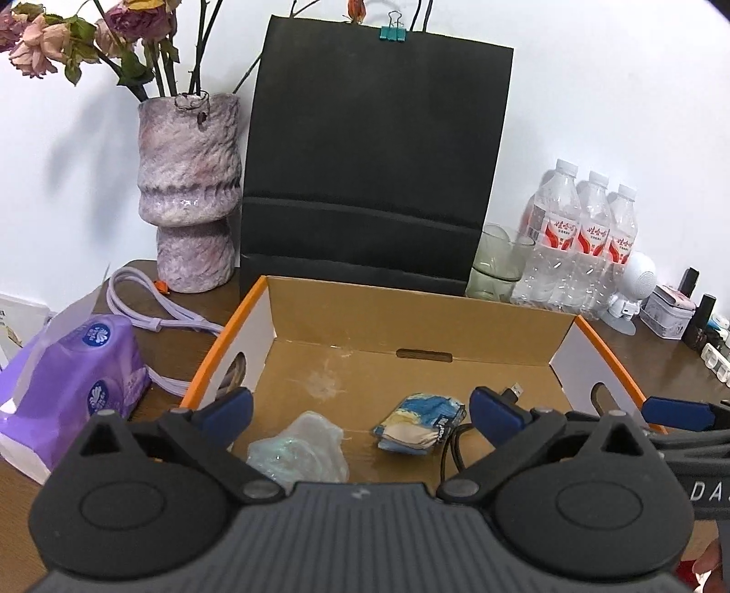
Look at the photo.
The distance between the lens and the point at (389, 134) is 31 centimeters.
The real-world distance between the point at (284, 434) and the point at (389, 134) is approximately 28 centimeters.
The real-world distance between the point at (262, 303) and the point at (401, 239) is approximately 16 centimeters.
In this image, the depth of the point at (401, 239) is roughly 35 centimeters.
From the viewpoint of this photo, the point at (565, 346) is 33 centimeters away.
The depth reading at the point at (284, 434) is 18 centimeters.
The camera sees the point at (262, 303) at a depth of 29 centimeters.
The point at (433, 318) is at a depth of 32 centimeters.
